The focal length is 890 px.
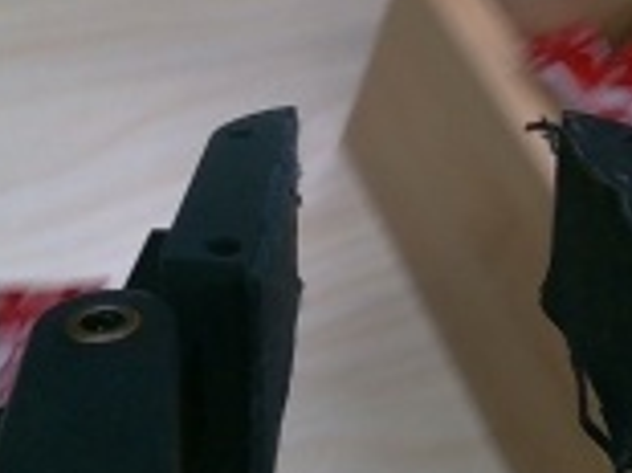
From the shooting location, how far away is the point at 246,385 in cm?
7.8

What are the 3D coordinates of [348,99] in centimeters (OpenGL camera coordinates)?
(1.0, 4.3, -27.5)

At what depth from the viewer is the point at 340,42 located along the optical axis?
28.9cm

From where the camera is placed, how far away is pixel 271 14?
0.290 meters

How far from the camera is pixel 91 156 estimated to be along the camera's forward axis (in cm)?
24.6

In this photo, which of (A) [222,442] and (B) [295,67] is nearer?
(A) [222,442]

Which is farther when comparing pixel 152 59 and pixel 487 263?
pixel 152 59

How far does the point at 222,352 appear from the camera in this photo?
3.05 inches

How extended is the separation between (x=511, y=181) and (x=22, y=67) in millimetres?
151

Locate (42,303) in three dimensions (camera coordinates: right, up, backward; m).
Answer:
(-0.065, -0.016, -0.217)

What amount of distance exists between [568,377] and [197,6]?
0.171m

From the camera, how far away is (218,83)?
269mm

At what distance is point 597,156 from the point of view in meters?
0.089

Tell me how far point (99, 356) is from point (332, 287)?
6.78 inches

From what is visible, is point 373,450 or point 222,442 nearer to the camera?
point 222,442

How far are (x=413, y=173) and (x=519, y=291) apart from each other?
48mm

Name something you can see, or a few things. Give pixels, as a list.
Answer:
- small red sachet [26, 328]

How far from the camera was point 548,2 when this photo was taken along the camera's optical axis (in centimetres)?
22.2
